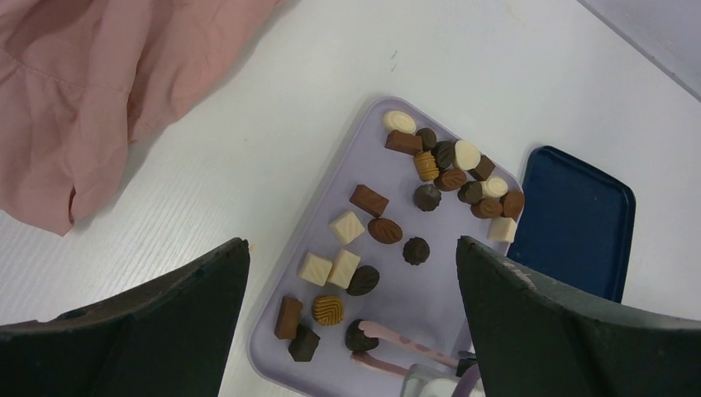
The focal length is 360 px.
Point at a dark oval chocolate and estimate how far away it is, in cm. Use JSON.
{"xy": [385, 231], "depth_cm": 36.0}
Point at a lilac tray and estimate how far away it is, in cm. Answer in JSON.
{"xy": [412, 303], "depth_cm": 37.7}
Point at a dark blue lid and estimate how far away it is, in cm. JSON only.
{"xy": [570, 244], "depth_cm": 45.6}
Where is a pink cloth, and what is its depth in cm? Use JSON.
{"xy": [112, 62], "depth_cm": 25.4}
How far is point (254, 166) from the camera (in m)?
0.339
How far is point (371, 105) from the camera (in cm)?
37.5
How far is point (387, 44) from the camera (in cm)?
39.9
